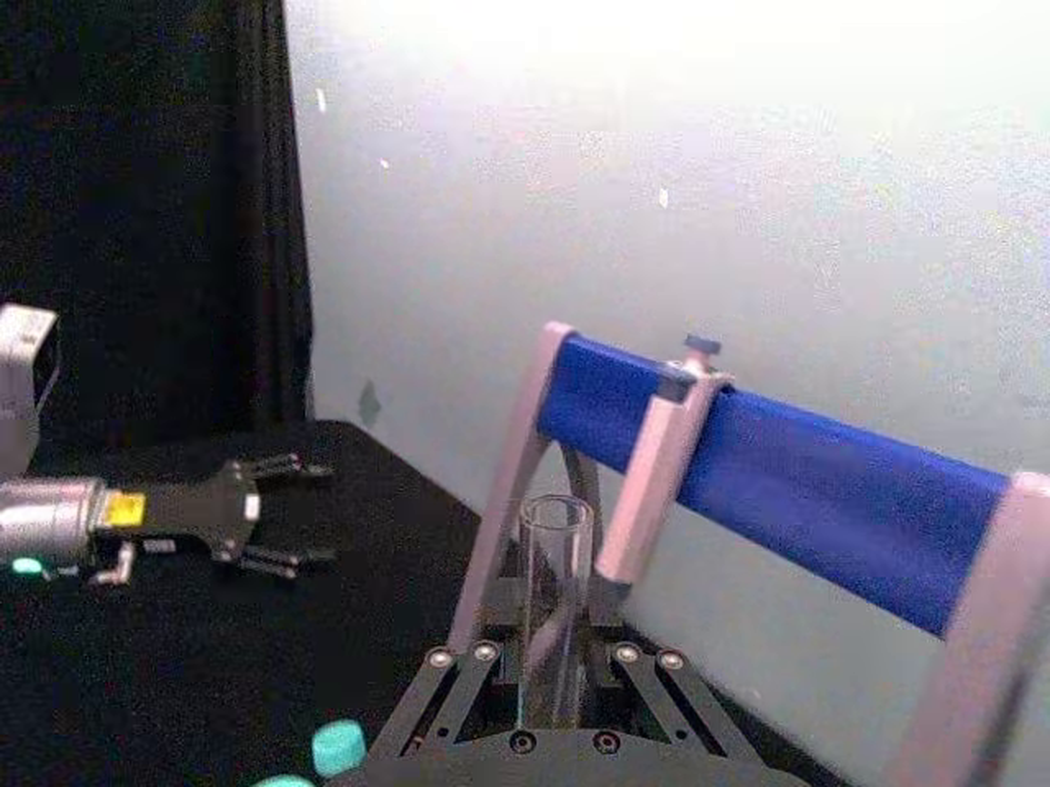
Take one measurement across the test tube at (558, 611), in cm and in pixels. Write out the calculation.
Physical size ≈ 1.3 cm
Endpoints: (524, 611), (583, 611)
Size in the image = 583 - 524 = 59 px
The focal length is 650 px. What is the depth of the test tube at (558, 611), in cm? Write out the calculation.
Depth = focal length · physical size / size in the image = 650 · 1.3 / 59 = 14.3 cm
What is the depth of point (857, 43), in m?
0.358
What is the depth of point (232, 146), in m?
0.942
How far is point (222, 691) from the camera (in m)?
0.454
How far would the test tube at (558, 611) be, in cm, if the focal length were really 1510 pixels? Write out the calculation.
Depth = focal length · physical size / size in the image = 1510 · 1.3 / 59 = 33.3 cm
